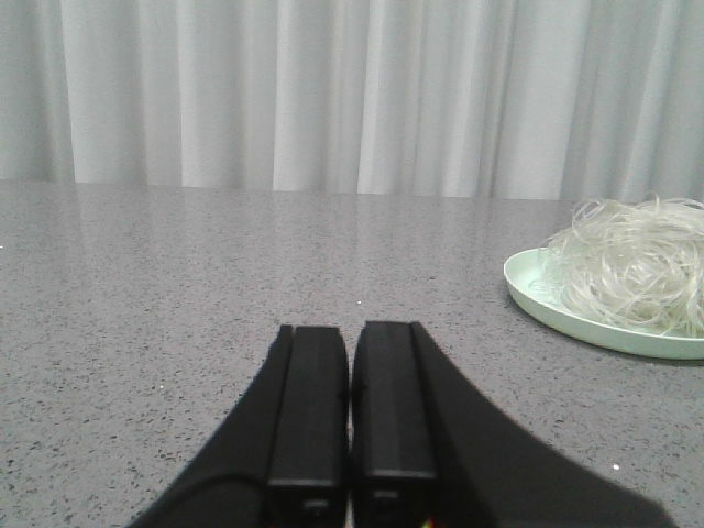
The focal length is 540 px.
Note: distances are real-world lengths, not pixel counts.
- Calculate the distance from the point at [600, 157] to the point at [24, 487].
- ~0.817 m
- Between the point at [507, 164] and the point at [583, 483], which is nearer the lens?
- The point at [583, 483] is nearer.
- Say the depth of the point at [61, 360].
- 0.324 m or so.
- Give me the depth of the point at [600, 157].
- I'd estimate 0.822 m.
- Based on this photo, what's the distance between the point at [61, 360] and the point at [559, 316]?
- Approximately 0.319 m.
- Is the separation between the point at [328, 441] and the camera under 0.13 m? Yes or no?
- yes
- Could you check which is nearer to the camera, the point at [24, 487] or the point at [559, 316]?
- The point at [24, 487] is closer.
